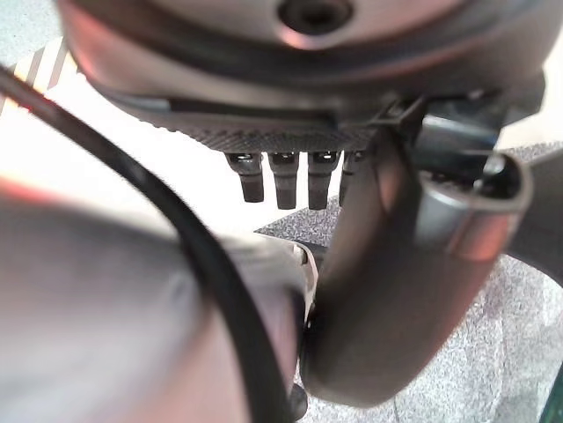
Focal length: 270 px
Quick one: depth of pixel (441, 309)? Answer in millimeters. Estimated at 64 millimeters.
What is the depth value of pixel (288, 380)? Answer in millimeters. Its depth is about 89 millimeters.
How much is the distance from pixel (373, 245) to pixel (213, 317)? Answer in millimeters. Just about 47 millimeters.
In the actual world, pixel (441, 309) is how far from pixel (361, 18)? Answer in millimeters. roughly 63 millimeters
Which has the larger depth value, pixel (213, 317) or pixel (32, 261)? Pixel (213, 317), it's more distant.
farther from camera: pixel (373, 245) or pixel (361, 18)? Pixel (373, 245) is further.
